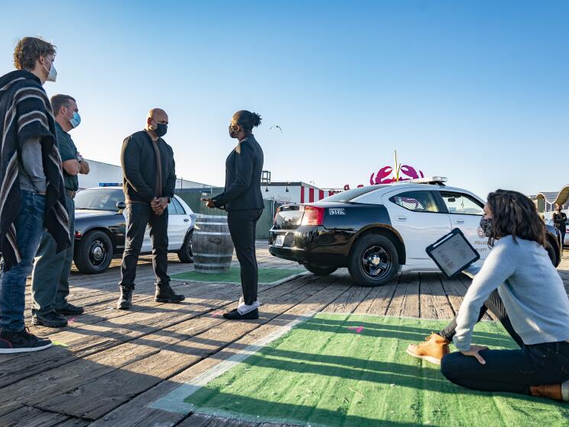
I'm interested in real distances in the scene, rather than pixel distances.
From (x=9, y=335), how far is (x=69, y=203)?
146 centimetres

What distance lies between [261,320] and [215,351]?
1.03 metres

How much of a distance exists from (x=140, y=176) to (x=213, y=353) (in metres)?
2.25

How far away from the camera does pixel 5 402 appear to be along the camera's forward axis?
2199 millimetres

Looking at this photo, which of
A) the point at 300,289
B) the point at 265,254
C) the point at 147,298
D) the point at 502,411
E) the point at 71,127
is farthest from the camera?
the point at 265,254

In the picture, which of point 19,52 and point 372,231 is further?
point 372,231

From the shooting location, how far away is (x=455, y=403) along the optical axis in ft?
7.36

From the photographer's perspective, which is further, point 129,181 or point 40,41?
point 129,181

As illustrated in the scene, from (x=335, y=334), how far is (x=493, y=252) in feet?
5.42

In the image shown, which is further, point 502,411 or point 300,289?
point 300,289

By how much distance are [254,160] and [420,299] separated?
283 cm

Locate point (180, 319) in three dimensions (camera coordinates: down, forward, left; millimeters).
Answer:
(993, 4114, 980)

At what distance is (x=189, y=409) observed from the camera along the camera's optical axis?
2131 millimetres

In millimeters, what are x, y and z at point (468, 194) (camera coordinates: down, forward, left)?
(-326, 7219, -3086)

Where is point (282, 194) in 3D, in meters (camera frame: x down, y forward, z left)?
(-1.16, 27.04, 0.09)

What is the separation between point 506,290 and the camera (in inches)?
93.1

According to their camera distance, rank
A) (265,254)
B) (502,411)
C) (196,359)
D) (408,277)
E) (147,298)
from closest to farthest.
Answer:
1. (502,411)
2. (196,359)
3. (147,298)
4. (408,277)
5. (265,254)

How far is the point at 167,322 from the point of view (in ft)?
13.1

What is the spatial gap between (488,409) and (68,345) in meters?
2.80

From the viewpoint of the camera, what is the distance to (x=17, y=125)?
2.97 meters

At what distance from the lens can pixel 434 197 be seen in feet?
22.9

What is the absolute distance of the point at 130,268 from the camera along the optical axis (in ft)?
15.0

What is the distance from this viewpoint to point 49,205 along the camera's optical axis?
126 inches
